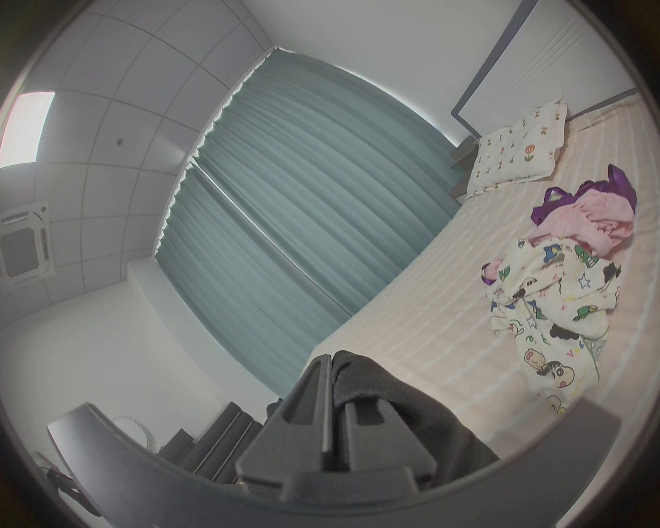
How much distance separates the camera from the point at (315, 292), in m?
I'd say 1.62 metres.
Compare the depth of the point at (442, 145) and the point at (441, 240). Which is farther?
The point at (442, 145) is farther.
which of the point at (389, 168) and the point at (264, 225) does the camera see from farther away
the point at (264, 225)
